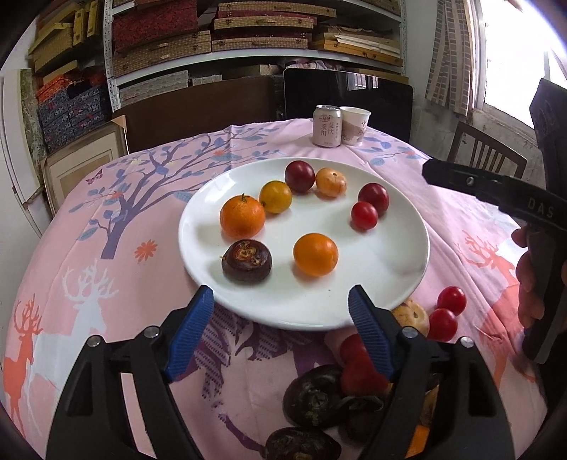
Prompt: Tap the paper cup on its left side, camera view. Does the paper cup end up farther or closer, relative to the dark brown fruit at (x=247, y=262)?
Response: Farther

Prompt: If the photo were cut vertically halfway between the dark brown fruit at (x=247, y=262) and the paper cup, would the dark brown fruit at (x=247, y=262) be on the right or left piece?
Response: Left

Prompt: If the two were slid sideways, each keeping its distance from the camera, until they overlapped in the picture, which of the cherry tomato at (x=363, y=213) or the paper cup would be on top?
Response: The cherry tomato

